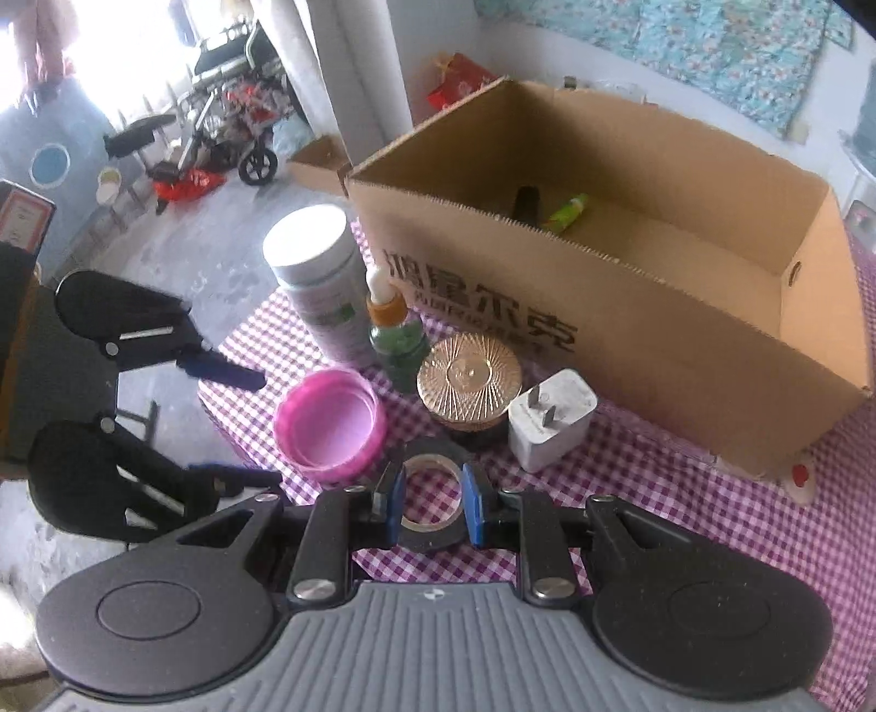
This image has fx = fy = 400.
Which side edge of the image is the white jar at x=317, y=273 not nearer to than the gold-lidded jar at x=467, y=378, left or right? Right.
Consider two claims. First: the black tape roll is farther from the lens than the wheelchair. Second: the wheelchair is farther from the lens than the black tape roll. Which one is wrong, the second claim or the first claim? The first claim.
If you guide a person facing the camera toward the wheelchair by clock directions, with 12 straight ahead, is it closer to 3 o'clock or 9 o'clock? 3 o'clock.
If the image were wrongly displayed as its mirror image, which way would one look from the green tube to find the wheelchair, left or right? Right.
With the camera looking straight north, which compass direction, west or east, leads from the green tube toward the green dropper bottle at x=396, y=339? West.
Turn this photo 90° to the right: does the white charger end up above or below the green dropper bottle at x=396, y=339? Below.
